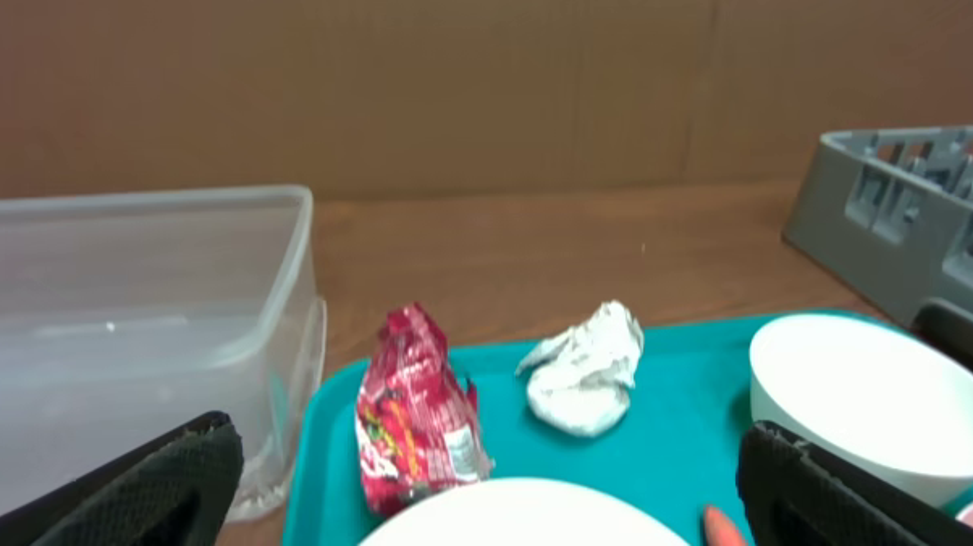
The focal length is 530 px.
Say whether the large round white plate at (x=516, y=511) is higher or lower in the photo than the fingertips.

lower

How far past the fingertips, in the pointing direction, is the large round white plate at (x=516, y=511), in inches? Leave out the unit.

3.8

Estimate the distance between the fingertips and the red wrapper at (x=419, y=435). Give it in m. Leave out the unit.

0.195

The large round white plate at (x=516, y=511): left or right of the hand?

right

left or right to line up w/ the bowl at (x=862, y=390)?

right

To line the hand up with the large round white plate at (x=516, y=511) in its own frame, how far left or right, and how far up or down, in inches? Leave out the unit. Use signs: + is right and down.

(0.5, 5.6)

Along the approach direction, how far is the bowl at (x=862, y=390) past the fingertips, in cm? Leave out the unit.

17.3

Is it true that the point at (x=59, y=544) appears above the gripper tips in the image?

no

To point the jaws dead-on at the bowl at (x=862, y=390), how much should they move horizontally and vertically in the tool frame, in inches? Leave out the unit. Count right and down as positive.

(8.7, 5.3)

